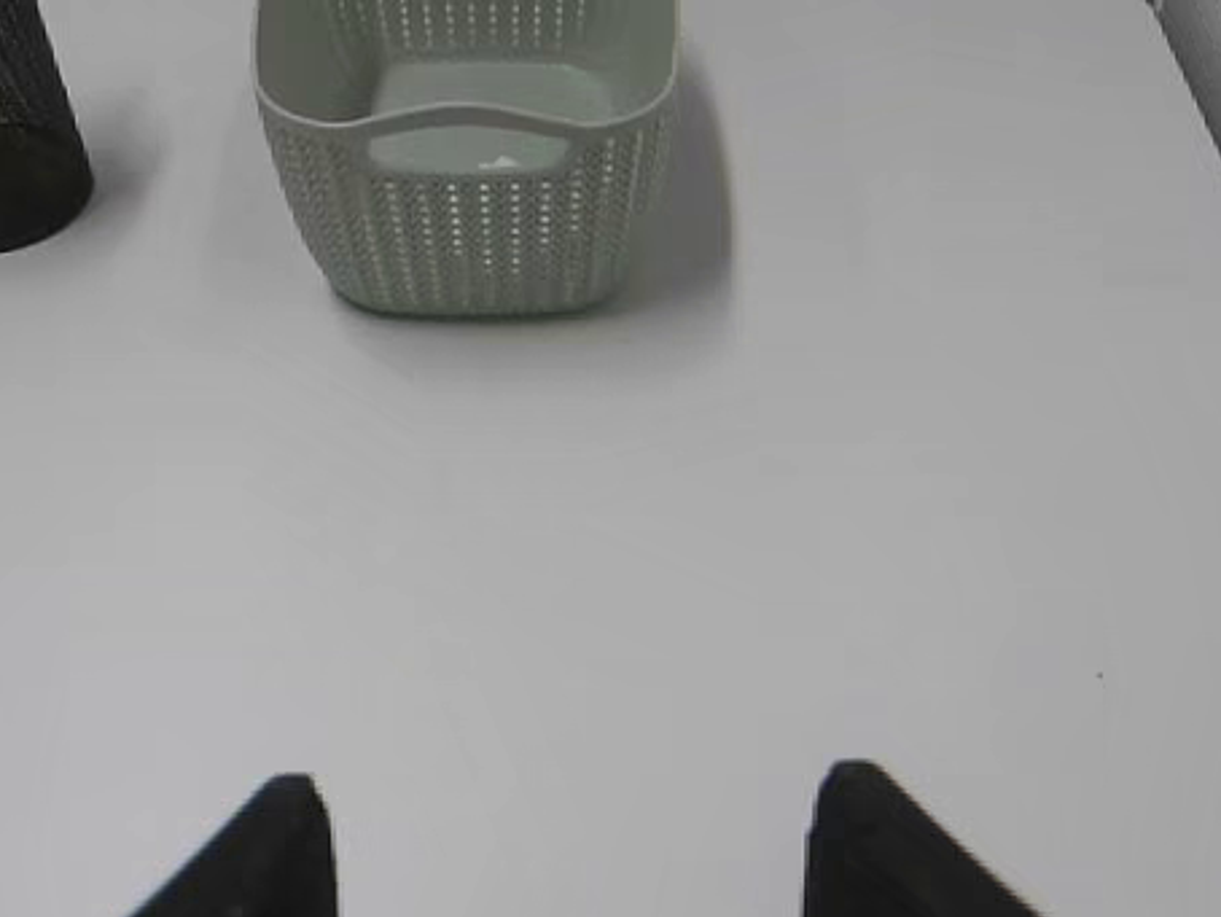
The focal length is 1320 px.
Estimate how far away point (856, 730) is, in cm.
38.1
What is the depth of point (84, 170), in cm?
53.0
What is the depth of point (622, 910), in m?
0.346
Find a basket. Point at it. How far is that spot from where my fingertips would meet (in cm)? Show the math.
Where the fingertips would meet: pixel (579, 873), depth ≈ 12.1 cm
Basket: pixel (469, 106), depth ≈ 42.8 cm
Forward = object depth − fingertip depth = 42.8 − 12.1 = 30.7 cm
Right of the fingertips ≈ -3.9 cm
Down from the fingertips ≈ -18.4 cm
Straight-line distance = √(forward² + right² + down²) = √(30.7² + (-3.9)² + (-18.4)²) = 36.0 cm
